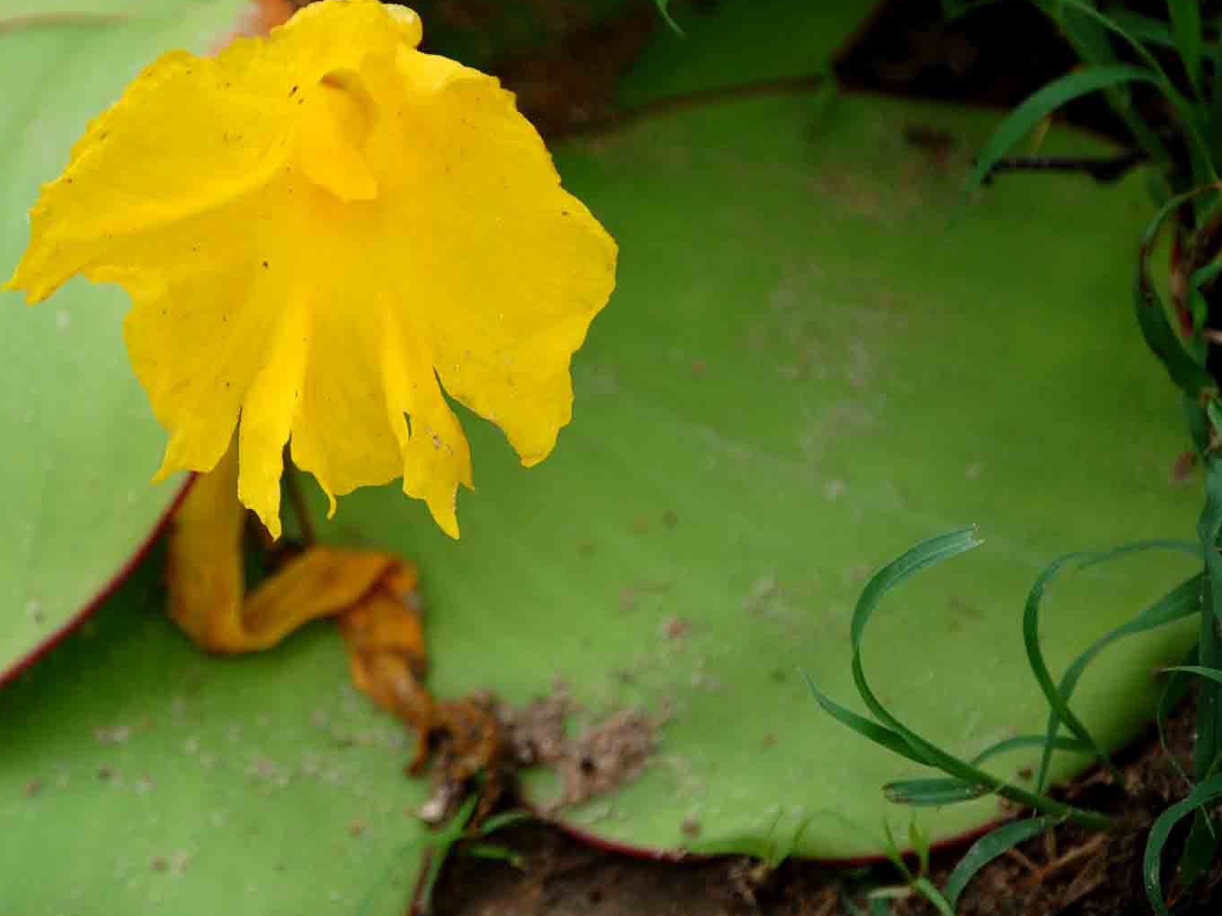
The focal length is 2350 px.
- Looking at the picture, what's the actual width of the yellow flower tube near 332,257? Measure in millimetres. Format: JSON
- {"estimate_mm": 52}
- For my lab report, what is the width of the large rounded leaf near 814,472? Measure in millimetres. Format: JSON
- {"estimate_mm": 94}
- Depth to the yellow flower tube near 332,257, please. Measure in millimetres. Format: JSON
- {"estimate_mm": 232}
